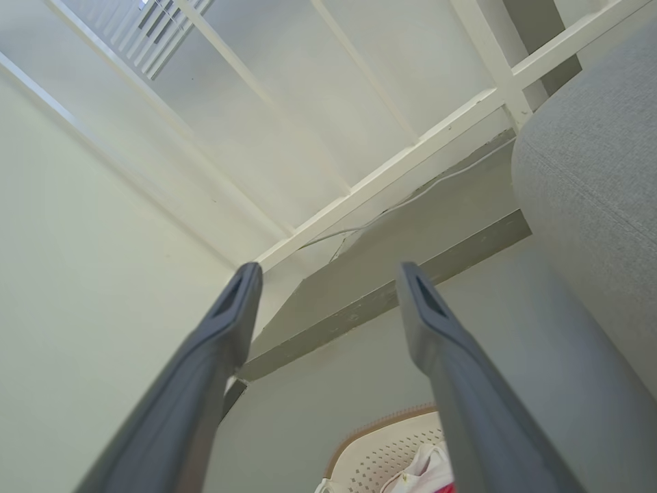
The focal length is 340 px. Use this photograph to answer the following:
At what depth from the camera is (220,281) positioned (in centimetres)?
95.2

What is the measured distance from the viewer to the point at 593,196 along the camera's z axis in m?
0.271

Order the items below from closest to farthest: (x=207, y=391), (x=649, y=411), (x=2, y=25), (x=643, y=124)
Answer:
(x=207, y=391)
(x=643, y=124)
(x=649, y=411)
(x=2, y=25)

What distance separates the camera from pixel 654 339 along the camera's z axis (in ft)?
0.732

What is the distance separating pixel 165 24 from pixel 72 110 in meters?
0.302

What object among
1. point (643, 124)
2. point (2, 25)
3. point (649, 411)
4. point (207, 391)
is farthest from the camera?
point (2, 25)

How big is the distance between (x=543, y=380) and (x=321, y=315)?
0.496m

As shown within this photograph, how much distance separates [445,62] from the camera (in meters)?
0.822

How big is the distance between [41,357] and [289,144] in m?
0.813

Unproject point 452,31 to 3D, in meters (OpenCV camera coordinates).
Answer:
(0.286, -0.498, 0.777)

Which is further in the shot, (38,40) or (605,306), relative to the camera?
(38,40)

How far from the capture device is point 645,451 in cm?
36.1

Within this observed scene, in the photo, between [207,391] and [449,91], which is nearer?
[207,391]

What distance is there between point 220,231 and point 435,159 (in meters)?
0.624

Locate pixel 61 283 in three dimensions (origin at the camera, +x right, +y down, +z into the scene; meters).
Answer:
(-0.631, 0.089, 0.759)

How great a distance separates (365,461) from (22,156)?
939 millimetres

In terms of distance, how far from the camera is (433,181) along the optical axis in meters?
0.934

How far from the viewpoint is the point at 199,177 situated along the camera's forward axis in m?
0.914

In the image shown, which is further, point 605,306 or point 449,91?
point 449,91

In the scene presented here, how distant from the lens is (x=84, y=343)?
78.4 cm

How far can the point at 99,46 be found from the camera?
25.76 inches

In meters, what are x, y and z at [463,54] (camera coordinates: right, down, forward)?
(0.322, -0.458, 0.801)

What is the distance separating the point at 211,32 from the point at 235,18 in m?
0.207
